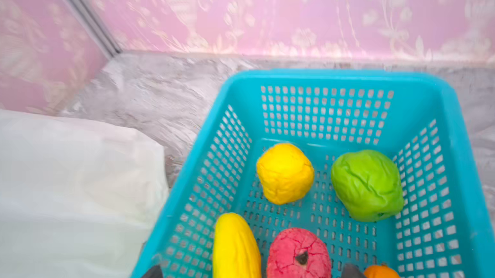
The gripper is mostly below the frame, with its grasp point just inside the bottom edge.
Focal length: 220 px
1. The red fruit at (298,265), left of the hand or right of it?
Right.
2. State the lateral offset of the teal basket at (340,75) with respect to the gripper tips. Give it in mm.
Right: 114mm.
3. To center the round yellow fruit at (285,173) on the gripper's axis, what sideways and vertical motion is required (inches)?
Right: 1.7in; down: 1.8in.
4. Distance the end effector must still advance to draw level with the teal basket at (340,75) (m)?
0.214m.
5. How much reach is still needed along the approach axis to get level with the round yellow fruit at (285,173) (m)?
0.153m.
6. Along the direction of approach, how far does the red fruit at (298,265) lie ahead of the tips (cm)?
7.4cm.
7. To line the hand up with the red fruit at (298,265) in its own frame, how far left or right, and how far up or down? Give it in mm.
Right: 47mm; down: 92mm.
